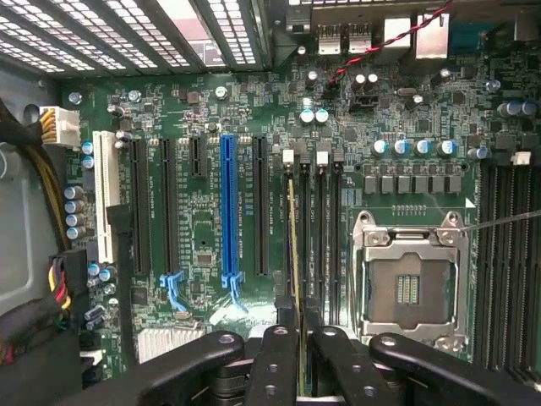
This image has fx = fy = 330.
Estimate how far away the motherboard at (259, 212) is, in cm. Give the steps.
Actual span ≈ 27.0 cm
Edge pixels: (72, 221), (480, 202)
Apparent span = √((480 - 72)² + (221 - 202)²) = 408 px
Distance from the camera = focal length · actual span / apparent span = 330 · 27.0 / 408 = 21.8 cm
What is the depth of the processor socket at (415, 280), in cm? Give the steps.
Actual span ≈ 7.3 cm
Edge pixels: (354, 278), (466, 282)
Apparent span = √((466 - 354)² + (282 - 278)²) = 112 px
Distance from the camera = focal length · actual span / apparent span = 330 · 7.3 / 112 = 21.5 cm
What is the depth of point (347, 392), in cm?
7.3
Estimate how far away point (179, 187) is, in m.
0.226
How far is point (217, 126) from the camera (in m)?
0.220
